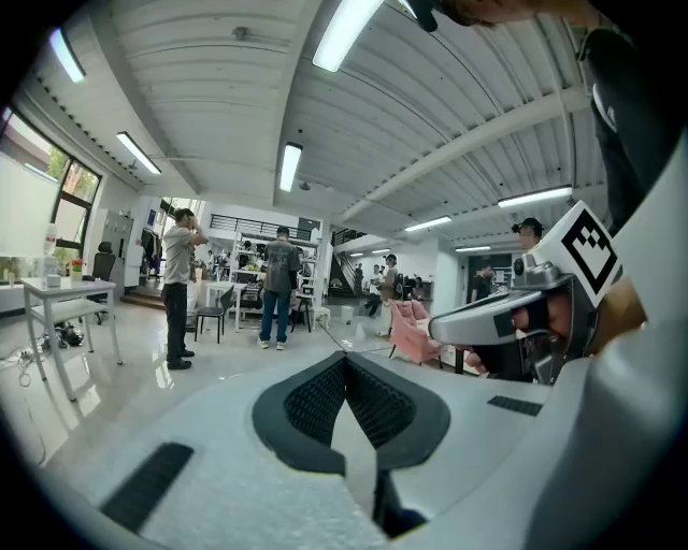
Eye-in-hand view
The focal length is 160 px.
How far is the surface at <335, 202> from the surface at <257, 339>? A rough figure will do. About 11 feet apart.
How far is the surface at <231, 307> from the surface at <292, 266>? A rough figure will do. About 7 feet apart.
How far is the surface at <463, 232> from the surface at <221, 141>? A rough figure will do. About 20 feet apart.
Please tell me the depth of the surface at <335, 202> as seen from the camera. A rough figure will do. Depth: 12 feet.
Farther one, the surface at <231, 307> or the surface at <221, 141>? The surface at <231, 307>, I'd say.
